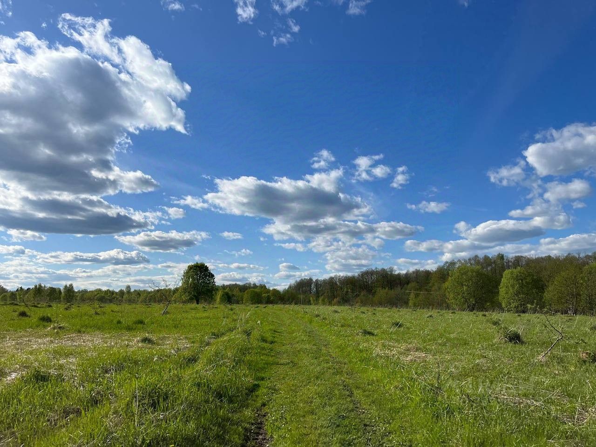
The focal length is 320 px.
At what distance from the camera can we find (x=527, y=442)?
5859 millimetres

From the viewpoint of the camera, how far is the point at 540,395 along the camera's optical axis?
320 inches

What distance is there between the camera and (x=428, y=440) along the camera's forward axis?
6.38 m

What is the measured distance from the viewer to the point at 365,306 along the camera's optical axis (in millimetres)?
68062

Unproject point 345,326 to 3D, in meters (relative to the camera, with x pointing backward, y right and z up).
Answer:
(-24.31, 3.62, -7.86)

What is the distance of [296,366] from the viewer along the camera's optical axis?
42.6 feet

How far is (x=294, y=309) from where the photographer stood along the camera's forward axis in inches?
2165

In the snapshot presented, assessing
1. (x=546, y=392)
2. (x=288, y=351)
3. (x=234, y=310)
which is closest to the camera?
(x=546, y=392)

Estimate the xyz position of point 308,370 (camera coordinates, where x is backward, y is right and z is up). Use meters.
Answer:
(-12.12, 0.38, -5.61)

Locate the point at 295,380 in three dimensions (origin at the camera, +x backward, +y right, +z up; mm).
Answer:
(-11008, -73, -5432)

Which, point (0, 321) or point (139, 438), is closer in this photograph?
point (139, 438)

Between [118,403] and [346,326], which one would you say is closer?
[118,403]

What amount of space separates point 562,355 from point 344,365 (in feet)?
28.0

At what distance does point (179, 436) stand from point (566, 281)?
81981 mm

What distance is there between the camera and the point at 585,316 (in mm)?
37250

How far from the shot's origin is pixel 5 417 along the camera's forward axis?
652 centimetres

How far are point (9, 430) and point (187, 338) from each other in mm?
12747

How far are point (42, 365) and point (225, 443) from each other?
7.24 m

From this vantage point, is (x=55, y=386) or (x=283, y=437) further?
(x=55, y=386)

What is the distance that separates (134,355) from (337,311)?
111ft

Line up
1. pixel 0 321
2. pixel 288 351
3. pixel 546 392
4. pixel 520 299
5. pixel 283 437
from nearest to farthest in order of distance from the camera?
pixel 283 437 < pixel 546 392 < pixel 288 351 < pixel 0 321 < pixel 520 299

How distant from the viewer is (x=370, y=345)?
52.0 feet

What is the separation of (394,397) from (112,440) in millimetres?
6838
